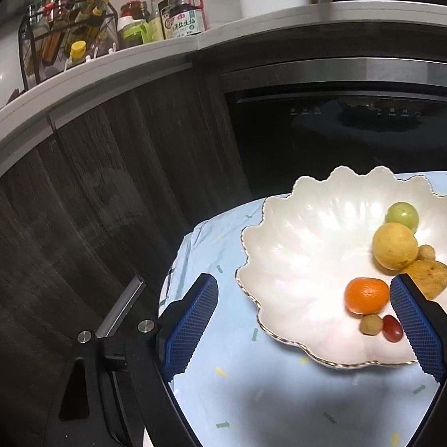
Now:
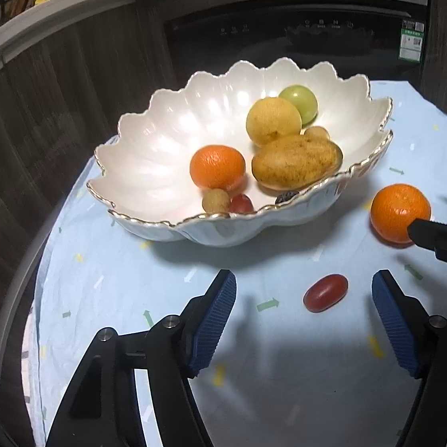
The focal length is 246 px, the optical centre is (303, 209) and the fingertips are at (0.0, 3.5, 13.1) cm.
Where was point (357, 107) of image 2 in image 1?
out of view
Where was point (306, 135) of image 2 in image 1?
[425, 259]
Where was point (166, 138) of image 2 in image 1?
[290, 252]
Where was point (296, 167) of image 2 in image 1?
[429, 293]
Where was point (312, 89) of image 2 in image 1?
[414, 205]
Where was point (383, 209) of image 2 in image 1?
out of view
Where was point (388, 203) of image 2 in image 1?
out of view
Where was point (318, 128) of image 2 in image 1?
[428, 247]
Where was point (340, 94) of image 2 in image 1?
[435, 209]
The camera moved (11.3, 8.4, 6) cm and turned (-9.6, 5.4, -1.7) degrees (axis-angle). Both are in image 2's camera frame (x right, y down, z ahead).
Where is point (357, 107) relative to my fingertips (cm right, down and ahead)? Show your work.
In image 1: out of view, so can't triangulate
Estimated depth ≈ 23.0 cm
Right of the camera ≈ 5.5 cm
Down from the camera ≈ -10.5 cm
From the fingertips = (right, down, depth) − fingertips = (5.5, -10.5, 23.0) − (0.0, 3.5, 13.1) = (5.5, -14.0, 9.9) cm
Between the fingers? no
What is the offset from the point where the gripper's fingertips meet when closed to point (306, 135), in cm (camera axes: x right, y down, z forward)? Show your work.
In image 1: (425, 259)
Lens distortion: too large to triangulate
Estimated depth ≈ 20.5 cm
Right of the camera ≈ 0.3 cm
Down from the camera ≈ -6.4 cm
From the fingertips = (right, down, depth) − fingertips = (0.3, -6.4, 20.5) − (0.0, 3.5, 13.1) = (0.3, -9.9, 7.4) cm
Between the fingers? no
